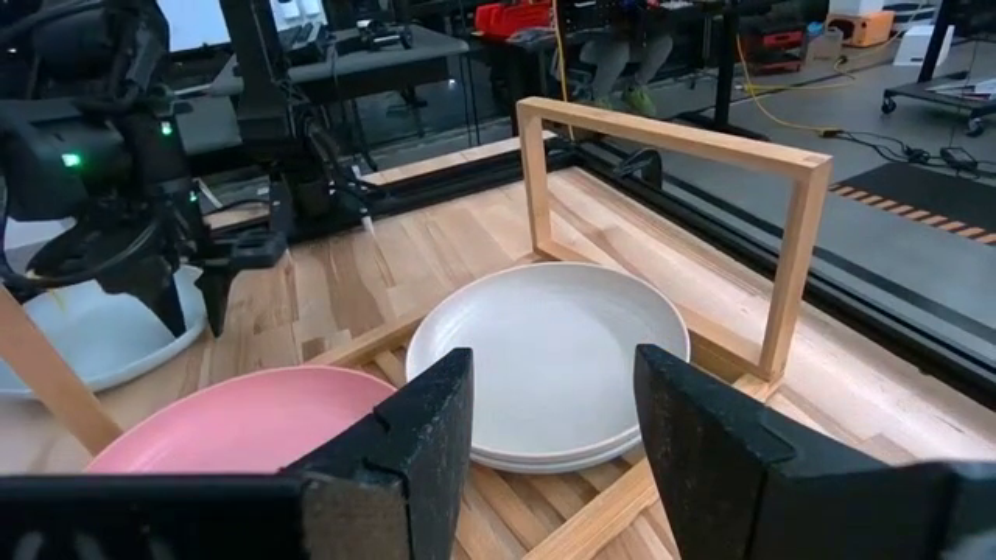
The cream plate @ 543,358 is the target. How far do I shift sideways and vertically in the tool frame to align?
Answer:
0.016 meters to the right and 0.137 meters down.
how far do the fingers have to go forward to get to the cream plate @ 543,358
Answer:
~0.249 meters.
